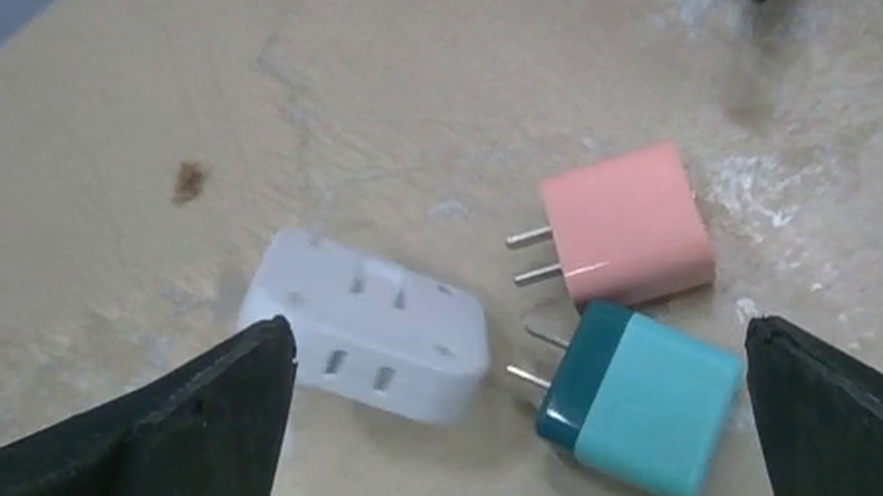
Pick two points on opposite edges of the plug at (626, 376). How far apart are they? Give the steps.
True size ≈ 4.2 cm
Endpoints: (587, 466), (653, 318)
Apparent size = √((653 - 587)² + (466 - 318)²) = 162 px
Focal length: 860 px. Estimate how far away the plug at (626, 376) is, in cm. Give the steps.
Distance from the camera = focal length × true size / apparent size = 860 × 4.2 / 162 = 22.3 cm
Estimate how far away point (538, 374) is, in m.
0.257
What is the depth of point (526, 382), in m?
0.256
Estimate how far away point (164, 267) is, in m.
0.302
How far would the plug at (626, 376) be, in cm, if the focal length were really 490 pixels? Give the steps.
Distance from the camera = focal length × true size / apparent size = 490 × 4.2 / 162 = 12.7 cm
